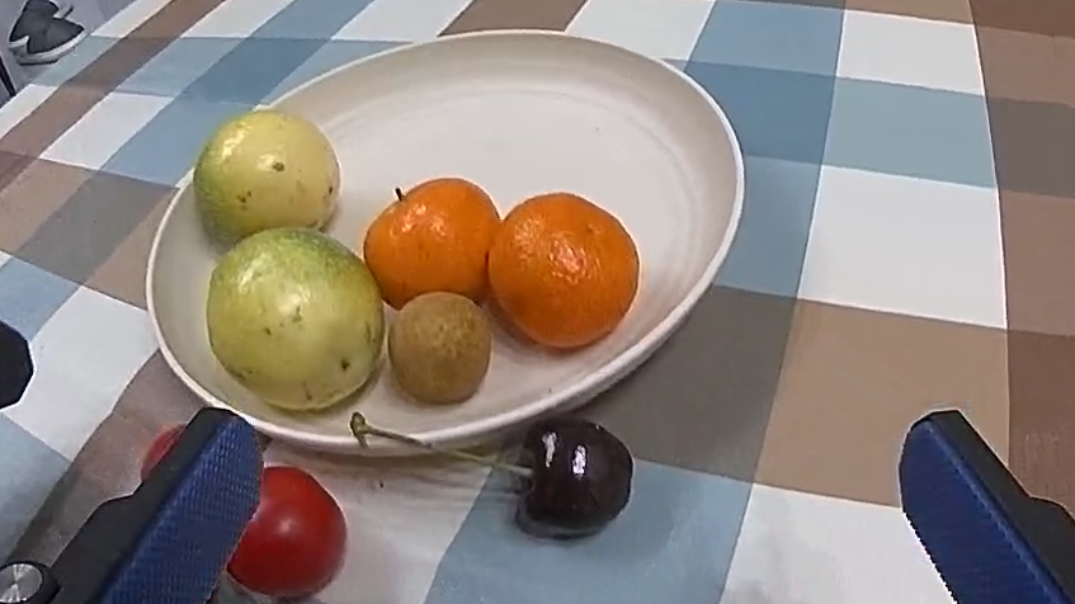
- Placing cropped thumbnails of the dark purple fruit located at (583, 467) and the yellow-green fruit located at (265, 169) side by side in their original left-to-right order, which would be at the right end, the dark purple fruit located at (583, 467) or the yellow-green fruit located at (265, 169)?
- The dark purple fruit.
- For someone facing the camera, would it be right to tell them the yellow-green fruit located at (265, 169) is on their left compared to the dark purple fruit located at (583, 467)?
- No.
